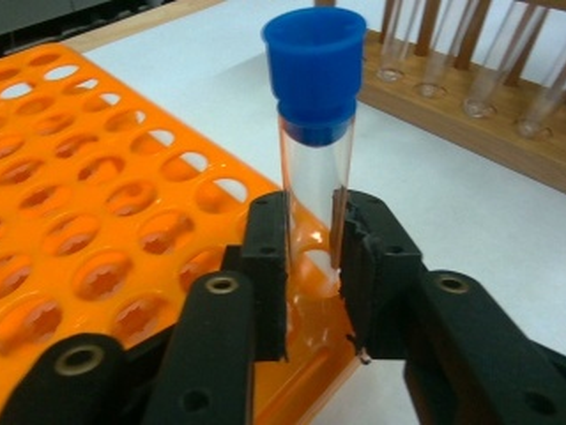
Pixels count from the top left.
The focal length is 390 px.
As for the orange rack located at column 36, row 204 and the blue cap located at column 313, row 73, the farther away is the orange rack.
The offset in depth of the surface at column 558, row 94 relative to the surface at column 135, row 388 is 13.2 cm.
Measured point to point, the blue cap located at column 313, row 73 and the orange rack located at column 36, row 204 are 12.7 cm apart.
Measured in 3D, the distance from the surface at column 324, row 220 to the surface at column 512, row 25 is 17.8 cm.
The image puts the surface at column 381, row 123 at a depth of 24.0 cm.
